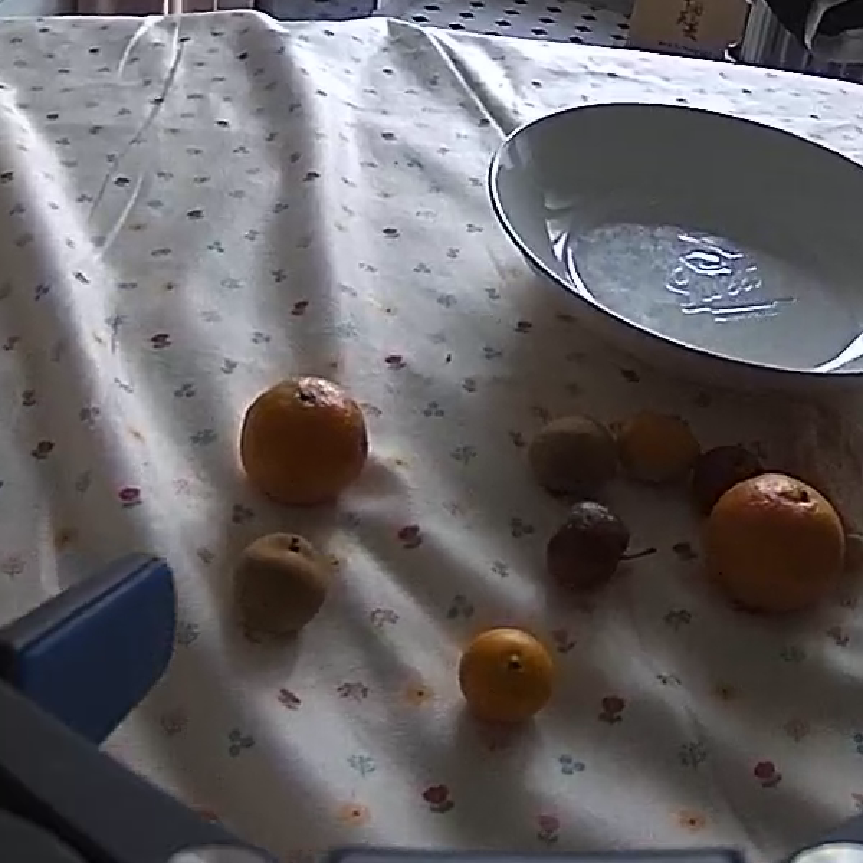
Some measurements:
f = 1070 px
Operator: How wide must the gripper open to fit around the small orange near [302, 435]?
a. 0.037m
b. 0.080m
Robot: a.
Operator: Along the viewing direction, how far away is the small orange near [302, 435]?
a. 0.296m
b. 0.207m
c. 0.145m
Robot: a.
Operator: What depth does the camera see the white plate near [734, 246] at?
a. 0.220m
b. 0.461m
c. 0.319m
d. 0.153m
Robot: b.
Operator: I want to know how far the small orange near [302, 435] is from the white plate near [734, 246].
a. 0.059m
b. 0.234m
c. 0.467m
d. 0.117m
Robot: b.
